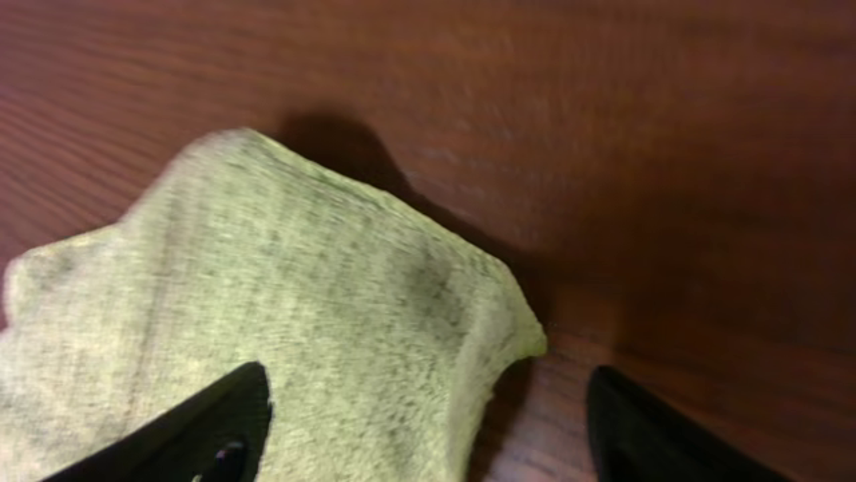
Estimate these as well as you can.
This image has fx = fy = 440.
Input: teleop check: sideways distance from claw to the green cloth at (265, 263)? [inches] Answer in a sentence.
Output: The horizontal offset in the image from the tool tip to the green cloth at (265, 263) is 2.1 in left.
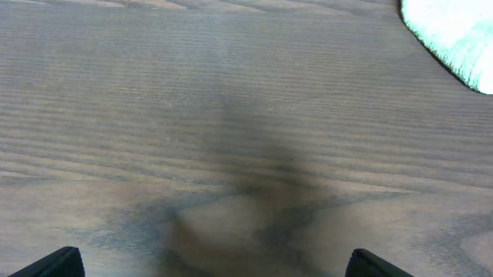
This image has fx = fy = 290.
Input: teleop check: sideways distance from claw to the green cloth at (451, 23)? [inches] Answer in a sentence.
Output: The horizontal offset in the image from the tool tip to the green cloth at (451, 23) is 8.8 in right.
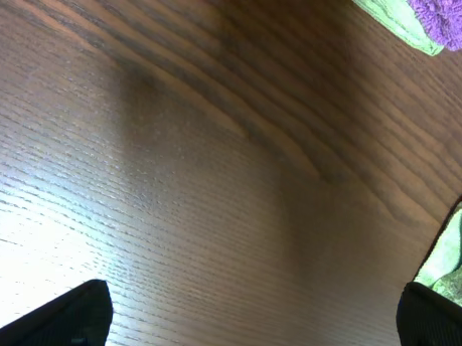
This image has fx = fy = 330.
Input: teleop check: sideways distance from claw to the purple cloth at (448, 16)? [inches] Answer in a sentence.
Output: The horizontal offset in the image from the tool tip to the purple cloth at (448, 16) is 4.5 in right.
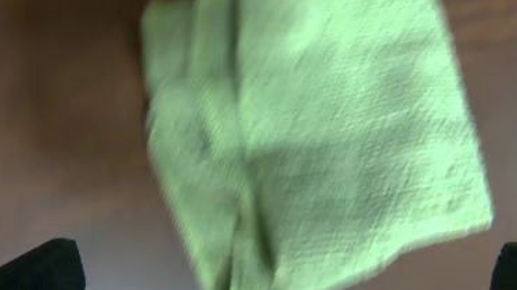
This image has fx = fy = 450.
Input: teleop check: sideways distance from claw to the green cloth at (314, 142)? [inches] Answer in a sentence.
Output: The horizontal offset in the image from the tool tip to the green cloth at (314, 142) is 0.6 in right.
